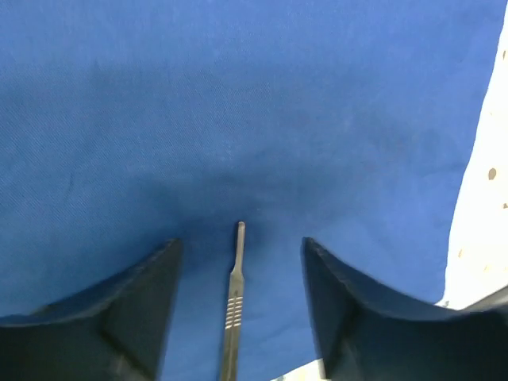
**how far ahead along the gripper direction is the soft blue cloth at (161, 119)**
3.3 centimetres.

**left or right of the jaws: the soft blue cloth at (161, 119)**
Left.

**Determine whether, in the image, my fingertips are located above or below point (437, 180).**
Below.

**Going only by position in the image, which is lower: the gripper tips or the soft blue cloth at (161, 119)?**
The gripper tips.

